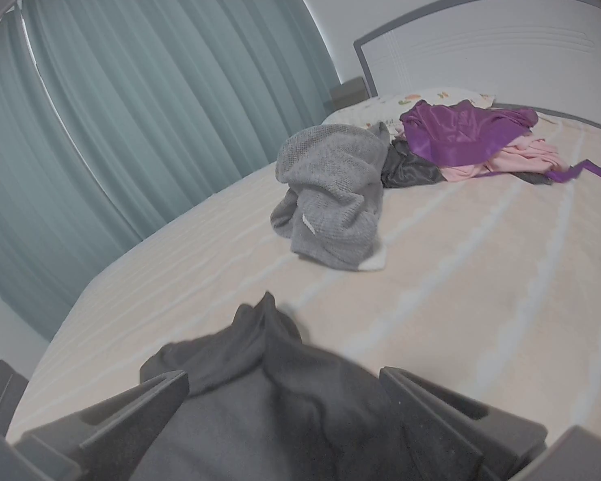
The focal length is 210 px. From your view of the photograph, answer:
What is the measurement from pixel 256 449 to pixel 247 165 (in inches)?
54.78

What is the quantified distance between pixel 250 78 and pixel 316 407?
1523 mm

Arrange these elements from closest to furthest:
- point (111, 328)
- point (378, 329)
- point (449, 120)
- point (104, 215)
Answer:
point (378, 329), point (449, 120), point (111, 328), point (104, 215)

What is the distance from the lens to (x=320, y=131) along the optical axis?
28.4 centimetres

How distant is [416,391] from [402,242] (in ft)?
0.577

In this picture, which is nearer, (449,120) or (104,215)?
(449,120)

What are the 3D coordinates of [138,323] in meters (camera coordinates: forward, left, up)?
(0.276, 0.275, -0.134)

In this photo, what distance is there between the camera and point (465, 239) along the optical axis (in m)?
0.185

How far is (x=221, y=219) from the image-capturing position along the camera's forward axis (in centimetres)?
54.8

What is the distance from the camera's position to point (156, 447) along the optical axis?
0.096 m

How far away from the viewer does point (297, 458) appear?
0.267 ft

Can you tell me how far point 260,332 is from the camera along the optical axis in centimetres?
14.5

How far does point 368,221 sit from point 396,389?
14.2cm

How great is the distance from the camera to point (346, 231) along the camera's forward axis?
185 mm

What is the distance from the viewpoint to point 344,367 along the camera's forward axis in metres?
0.109

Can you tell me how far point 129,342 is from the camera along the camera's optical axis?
240 millimetres

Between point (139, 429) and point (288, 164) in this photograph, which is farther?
point (288, 164)

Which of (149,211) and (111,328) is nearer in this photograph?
(111,328)

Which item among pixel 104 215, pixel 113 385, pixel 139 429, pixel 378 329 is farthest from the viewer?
pixel 104 215

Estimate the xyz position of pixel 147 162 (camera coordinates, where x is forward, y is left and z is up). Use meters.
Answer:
(1.043, 0.894, 0.495)

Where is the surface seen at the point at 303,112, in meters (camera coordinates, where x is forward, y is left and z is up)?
(1.358, -0.032, 0.883)

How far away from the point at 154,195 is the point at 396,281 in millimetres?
1401

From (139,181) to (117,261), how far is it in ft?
1.665
